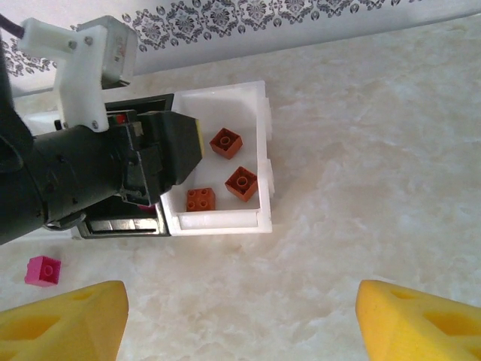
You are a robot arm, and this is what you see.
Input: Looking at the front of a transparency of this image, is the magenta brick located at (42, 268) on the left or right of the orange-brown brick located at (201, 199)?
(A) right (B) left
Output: B
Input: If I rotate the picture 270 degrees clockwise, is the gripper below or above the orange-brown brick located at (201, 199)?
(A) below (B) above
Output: B
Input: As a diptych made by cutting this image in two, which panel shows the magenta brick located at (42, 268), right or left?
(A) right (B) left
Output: B
